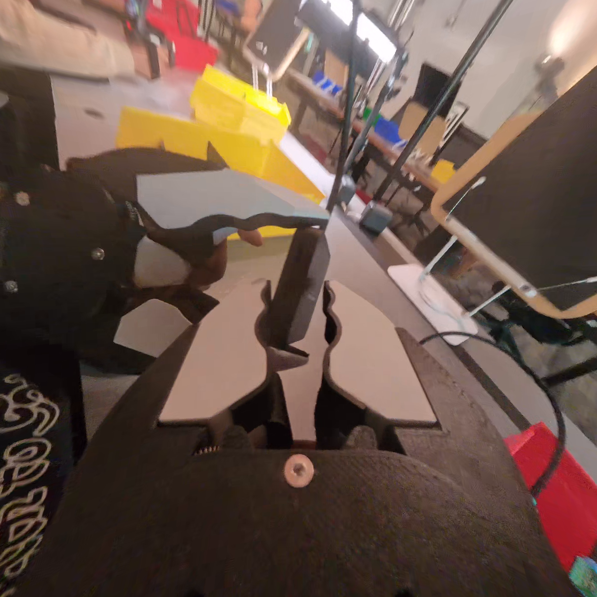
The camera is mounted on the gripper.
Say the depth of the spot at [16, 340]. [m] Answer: Around 0.223 m
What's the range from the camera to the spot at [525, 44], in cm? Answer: Around 333.2 cm
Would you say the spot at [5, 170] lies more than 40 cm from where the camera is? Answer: Yes
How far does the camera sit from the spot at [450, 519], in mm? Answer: Around 44 mm
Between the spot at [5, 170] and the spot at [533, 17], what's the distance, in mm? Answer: Around 5650 mm
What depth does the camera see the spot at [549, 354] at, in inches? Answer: Around 95.4 in
